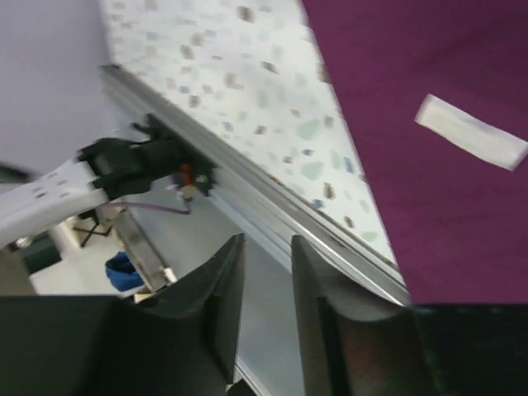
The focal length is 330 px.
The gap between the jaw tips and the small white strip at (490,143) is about seventeen centimetres.
